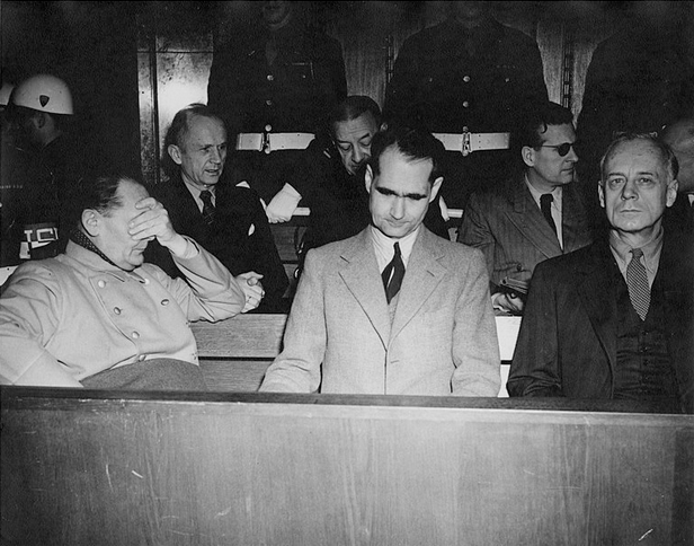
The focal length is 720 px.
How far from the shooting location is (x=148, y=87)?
4125 millimetres

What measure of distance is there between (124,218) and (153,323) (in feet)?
0.93

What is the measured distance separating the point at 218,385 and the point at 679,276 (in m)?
1.33

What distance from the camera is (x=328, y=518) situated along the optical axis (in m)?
1.26

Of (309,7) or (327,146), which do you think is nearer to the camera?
(327,146)

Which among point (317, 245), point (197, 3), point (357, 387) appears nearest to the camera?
point (357, 387)

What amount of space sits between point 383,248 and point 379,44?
8.58 ft

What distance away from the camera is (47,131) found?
3.22 metres

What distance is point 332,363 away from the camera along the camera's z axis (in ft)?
5.86

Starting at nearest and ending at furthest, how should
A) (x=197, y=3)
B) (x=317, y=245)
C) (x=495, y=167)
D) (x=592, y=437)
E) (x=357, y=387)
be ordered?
(x=592, y=437) → (x=357, y=387) → (x=317, y=245) → (x=495, y=167) → (x=197, y=3)

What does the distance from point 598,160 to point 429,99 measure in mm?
928

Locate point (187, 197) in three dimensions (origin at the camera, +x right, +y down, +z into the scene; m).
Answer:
(-0.60, -0.28, 2.74)

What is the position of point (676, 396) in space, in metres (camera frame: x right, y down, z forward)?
(0.78, 0.29, 1.71)

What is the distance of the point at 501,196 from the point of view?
2736 millimetres

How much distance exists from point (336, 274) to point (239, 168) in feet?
6.43

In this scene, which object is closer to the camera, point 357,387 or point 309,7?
point 357,387

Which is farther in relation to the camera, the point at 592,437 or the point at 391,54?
the point at 391,54

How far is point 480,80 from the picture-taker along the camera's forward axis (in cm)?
359

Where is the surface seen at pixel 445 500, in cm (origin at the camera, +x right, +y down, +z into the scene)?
(17, 39, 124)

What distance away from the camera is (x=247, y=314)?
2160 mm

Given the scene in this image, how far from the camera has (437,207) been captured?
273 cm

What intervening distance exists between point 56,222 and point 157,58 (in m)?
1.62

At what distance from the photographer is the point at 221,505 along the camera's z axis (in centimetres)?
128
